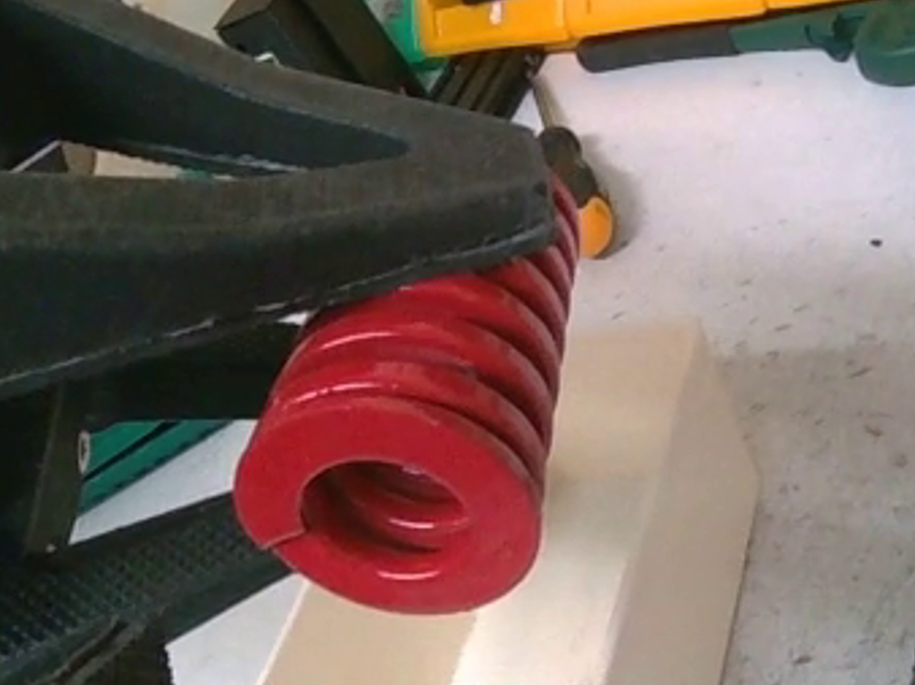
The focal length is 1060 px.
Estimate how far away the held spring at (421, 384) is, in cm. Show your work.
True size ~ 2.6 cm
Opposite edges: (284, 366), (555, 402)
Size in the image = sqrt((555 - 284)**2 + (402 - 366)**2) = 273 px
Depth = focal length * true size / size in the image = 1060 * 2.6 / 273 = 10.1 cm
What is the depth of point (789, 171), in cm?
44.2
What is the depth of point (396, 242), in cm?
10.0
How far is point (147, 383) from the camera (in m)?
0.16
